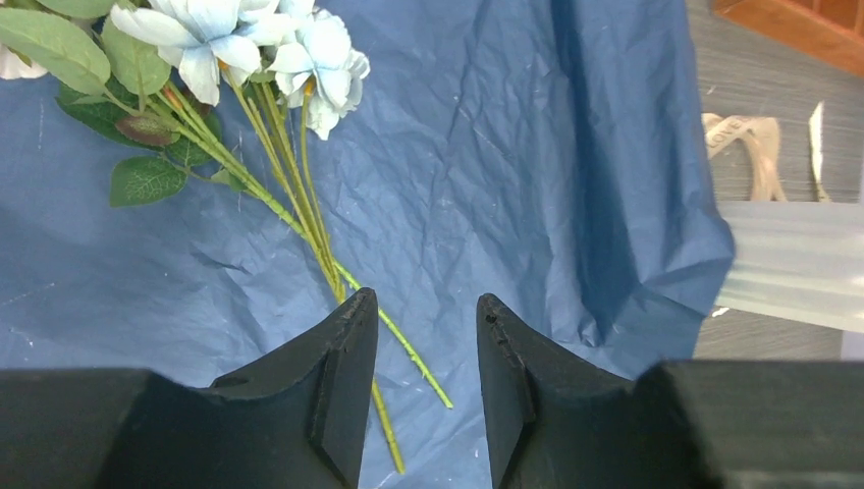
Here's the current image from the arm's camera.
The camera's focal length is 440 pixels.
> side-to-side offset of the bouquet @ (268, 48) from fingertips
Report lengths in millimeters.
The left/right displacement of the bouquet @ (268, 48) relative to the tool tip is 85 millimeters left.
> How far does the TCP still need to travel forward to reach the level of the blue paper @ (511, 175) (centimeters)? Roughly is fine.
The fingertips would draw even with the blue paper @ (511, 175) after a forward move of 20 centimeters.
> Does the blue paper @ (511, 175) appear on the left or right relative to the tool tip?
To reach the blue paper @ (511, 175), the hand has to go right.
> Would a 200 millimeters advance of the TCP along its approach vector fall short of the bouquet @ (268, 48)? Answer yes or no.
No.
